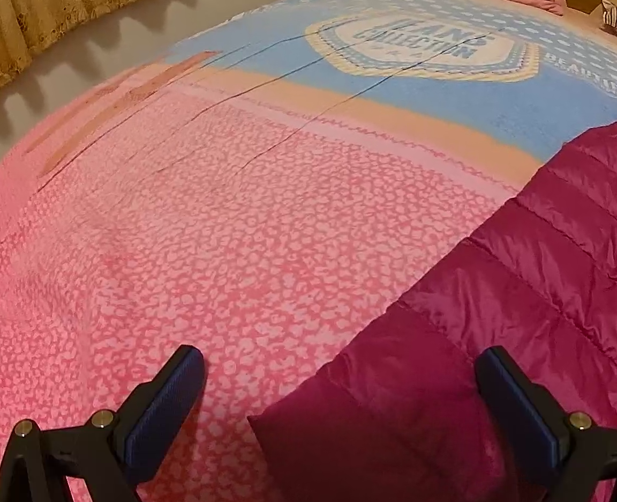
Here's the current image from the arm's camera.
Prompt: please estimate depth for the point at (156,337)
A rough figure will do.
Response: Estimated at 123 mm.

Prompt: please estimate depth for the point at (97,269)
A rough figure will do.
Response: Estimated at 151 mm.

Prompt: please estimate depth for the point at (480,479)
A rough figure will do.
Response: Estimated at 72 mm.

Prompt: please estimate depth for the point at (518,187)
A rough figure will do.
Response: Estimated at 163 mm.

Prompt: please estimate depth for the point at (607,183)
A rough figure will do.
Response: Estimated at 130 mm.

Prompt: please estimate depth for the point at (87,379)
A rough figure will do.
Response: Estimated at 110 mm.

Prompt: What's the straight distance from the point at (363,299) over to the point at (156,337)? A rough figure will do.
Response: Somewhere around 87 mm.

